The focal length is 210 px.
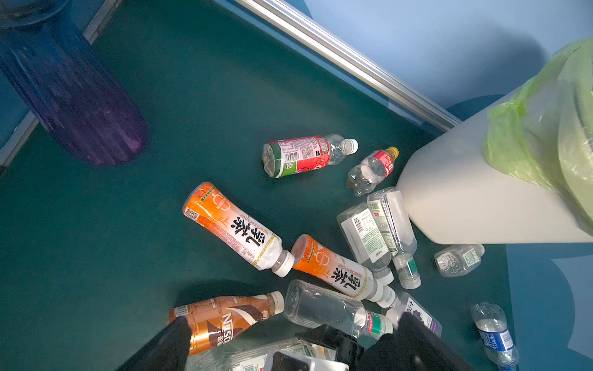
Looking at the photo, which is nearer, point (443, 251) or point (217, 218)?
point (217, 218)

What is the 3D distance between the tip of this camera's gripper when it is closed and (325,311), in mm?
265

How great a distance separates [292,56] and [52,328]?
1.960ft

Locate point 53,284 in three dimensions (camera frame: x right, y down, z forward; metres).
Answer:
(-0.304, 0.097, 0.261)

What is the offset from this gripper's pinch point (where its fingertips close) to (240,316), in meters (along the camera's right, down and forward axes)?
(-0.073, 0.100, 0.197)

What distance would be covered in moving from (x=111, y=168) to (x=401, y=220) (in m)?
0.512

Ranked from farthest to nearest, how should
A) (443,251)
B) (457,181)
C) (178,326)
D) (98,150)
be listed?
(443,251) → (457,181) → (98,150) → (178,326)

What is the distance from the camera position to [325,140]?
0.399 m

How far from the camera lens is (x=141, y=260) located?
30.0cm

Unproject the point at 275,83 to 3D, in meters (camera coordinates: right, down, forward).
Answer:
(-0.040, -0.240, 0.452)

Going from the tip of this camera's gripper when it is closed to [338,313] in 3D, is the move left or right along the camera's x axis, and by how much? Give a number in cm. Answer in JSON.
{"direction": "right", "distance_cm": 7.4}

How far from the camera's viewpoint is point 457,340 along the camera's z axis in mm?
501

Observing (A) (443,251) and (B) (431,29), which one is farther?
(A) (443,251)

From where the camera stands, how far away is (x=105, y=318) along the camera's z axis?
0.895ft

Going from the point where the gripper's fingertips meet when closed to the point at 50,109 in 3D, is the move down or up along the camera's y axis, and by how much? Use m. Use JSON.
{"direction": "up", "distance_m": 0.138}

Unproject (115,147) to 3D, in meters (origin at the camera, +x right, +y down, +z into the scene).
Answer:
(-0.249, -0.071, 0.290)

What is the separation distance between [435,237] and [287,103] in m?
0.448

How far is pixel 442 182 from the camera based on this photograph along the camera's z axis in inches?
15.64

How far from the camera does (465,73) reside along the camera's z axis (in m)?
0.458

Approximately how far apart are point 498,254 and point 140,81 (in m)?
0.997

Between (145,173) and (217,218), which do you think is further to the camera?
(145,173)

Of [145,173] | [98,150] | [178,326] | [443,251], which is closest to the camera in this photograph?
[178,326]

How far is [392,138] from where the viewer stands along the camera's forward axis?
55.9 centimetres

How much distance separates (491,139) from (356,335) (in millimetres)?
360

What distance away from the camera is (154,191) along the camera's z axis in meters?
0.324

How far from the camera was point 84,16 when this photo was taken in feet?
1.113

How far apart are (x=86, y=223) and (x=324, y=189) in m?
0.391
